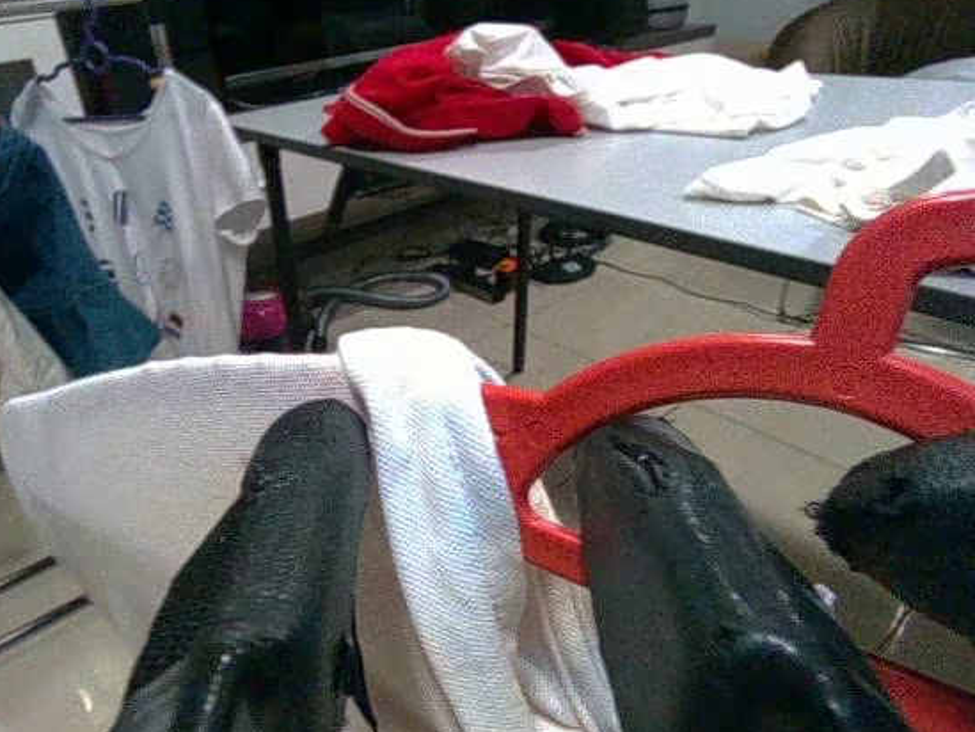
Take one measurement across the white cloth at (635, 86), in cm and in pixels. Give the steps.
Physical span ≈ 38.9 cm
Opposite edges: (453, 62), (807, 110)
Span in pixels = √((807 - 453)² + (110 - 62)²) = 357 px
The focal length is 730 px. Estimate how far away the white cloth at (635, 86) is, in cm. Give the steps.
Distance from the camera = focal length × physical span / span in pixels = 730 × 38.9 / 357 = 79.5 cm
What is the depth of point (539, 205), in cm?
62.5
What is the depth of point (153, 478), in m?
0.137
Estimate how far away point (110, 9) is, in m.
0.964
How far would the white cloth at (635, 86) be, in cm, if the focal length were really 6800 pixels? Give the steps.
Distance from the camera = focal length × physical span / span in pixels = 6800 × 38.9 / 357 = 741.0 cm
